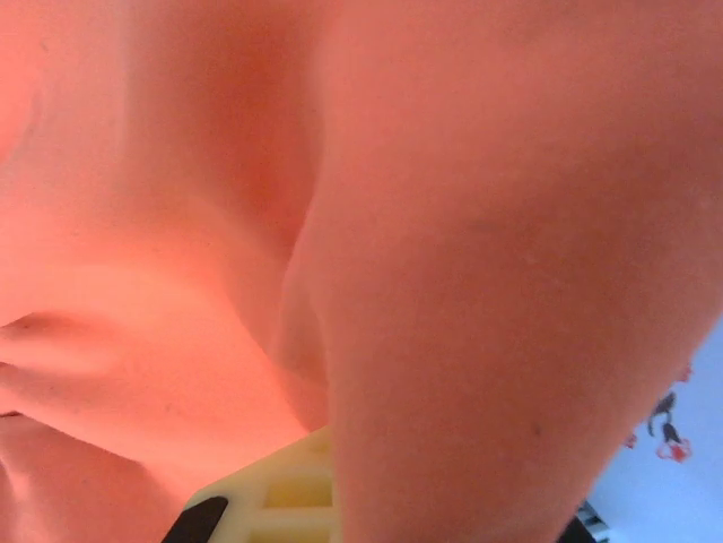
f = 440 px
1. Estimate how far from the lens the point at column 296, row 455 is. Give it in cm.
about 7.6 cm
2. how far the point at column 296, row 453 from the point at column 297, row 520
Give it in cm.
about 1.9 cm
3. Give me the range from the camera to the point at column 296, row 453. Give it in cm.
about 7.7 cm
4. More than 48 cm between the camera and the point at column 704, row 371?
nope
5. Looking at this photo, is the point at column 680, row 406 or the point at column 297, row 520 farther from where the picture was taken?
the point at column 680, row 406
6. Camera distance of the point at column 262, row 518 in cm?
about 5.9 cm
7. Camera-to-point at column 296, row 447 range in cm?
about 7.9 cm
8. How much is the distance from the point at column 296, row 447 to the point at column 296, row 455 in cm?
about 0.3 cm
